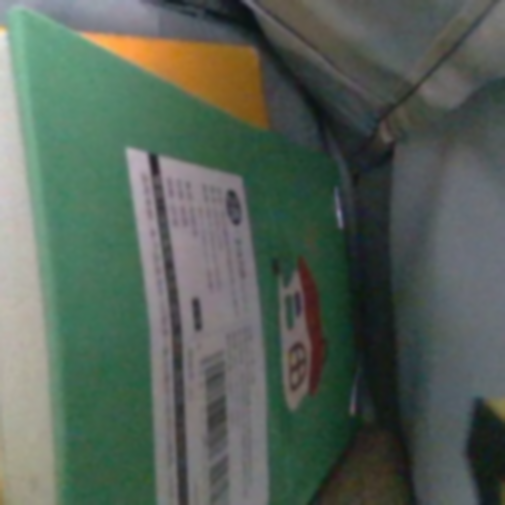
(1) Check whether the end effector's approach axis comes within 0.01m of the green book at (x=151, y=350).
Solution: No
